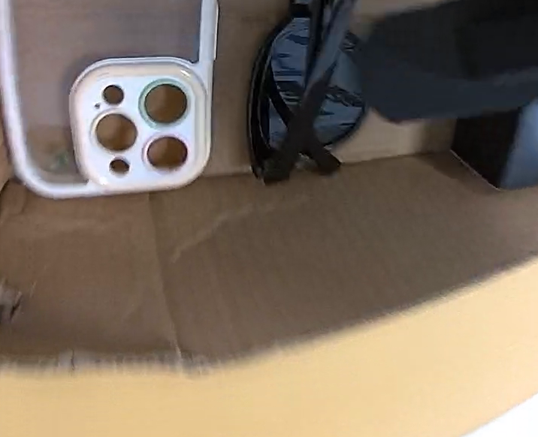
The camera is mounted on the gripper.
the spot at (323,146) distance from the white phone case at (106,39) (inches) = 3.7
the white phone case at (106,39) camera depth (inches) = 5.3
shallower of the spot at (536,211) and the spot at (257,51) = spot at (257,51)
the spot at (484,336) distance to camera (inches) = 15.9
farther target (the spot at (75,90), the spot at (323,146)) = spot at (323,146)
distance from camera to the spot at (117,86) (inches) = 5.7
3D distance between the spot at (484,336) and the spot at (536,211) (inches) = 10.0
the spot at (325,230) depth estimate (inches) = 7.3
